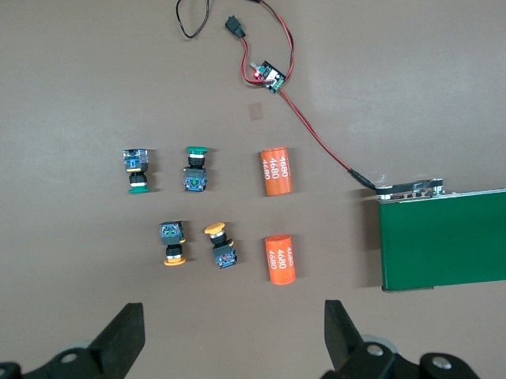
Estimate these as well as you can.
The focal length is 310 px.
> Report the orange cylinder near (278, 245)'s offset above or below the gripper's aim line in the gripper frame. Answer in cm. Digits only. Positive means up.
-6.1
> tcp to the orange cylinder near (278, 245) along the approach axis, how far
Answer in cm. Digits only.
36.5
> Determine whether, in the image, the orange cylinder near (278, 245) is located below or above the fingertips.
above
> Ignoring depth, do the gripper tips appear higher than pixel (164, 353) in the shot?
yes
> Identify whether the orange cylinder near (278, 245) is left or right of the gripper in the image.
right
